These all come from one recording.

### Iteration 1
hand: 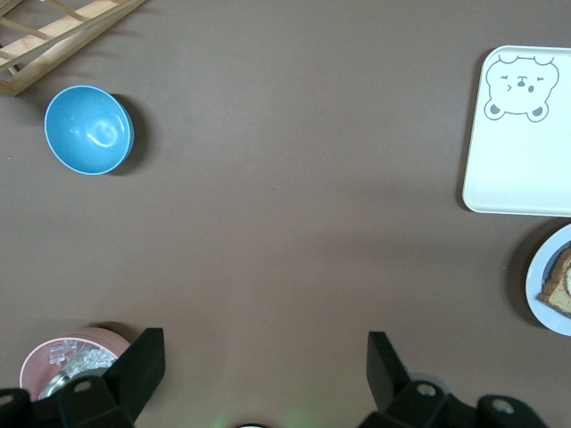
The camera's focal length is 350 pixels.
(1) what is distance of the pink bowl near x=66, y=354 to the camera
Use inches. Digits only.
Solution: 24.5
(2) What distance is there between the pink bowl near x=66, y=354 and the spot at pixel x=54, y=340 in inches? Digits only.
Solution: 2.4
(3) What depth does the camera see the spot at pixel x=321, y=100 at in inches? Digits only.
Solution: 22.3

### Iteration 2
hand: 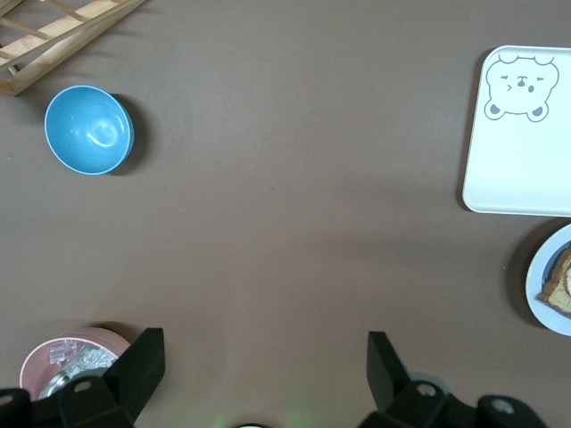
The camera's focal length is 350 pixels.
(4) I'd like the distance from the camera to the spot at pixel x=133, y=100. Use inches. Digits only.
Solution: 22.4
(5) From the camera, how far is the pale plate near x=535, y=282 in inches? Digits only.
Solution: 23.4
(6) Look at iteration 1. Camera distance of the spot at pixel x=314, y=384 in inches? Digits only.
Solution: 26.4

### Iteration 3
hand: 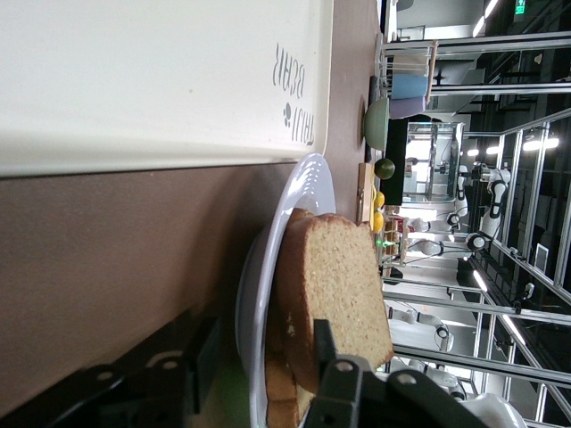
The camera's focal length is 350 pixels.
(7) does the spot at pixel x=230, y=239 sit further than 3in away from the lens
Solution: yes
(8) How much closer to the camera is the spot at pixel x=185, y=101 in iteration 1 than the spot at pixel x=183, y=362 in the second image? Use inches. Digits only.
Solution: 3.8
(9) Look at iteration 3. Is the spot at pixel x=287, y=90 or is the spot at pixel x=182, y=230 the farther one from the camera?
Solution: spot at pixel x=287, y=90
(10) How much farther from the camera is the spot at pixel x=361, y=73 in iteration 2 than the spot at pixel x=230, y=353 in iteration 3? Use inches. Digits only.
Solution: 13.7
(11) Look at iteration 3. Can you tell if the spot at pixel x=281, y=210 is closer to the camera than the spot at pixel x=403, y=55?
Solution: yes
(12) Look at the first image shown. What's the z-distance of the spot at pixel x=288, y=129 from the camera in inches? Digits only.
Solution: 22.7
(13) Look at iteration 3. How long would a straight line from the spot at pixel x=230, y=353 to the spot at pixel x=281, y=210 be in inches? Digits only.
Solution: 3.8
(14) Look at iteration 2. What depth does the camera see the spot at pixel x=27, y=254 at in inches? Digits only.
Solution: 24.6
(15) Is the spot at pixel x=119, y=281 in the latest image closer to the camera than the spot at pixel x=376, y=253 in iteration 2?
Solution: yes
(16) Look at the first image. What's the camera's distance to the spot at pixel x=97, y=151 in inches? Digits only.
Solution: 22.7
